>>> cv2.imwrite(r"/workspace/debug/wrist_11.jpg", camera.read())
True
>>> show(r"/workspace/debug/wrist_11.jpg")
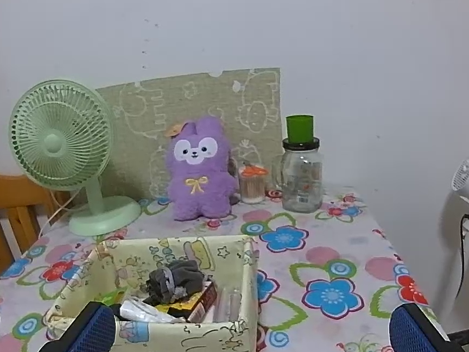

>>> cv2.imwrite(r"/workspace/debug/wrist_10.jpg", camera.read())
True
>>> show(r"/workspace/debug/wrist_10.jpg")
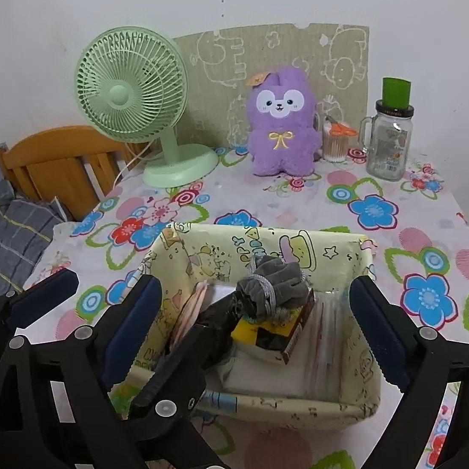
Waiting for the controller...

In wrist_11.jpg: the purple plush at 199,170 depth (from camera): 65.7 cm
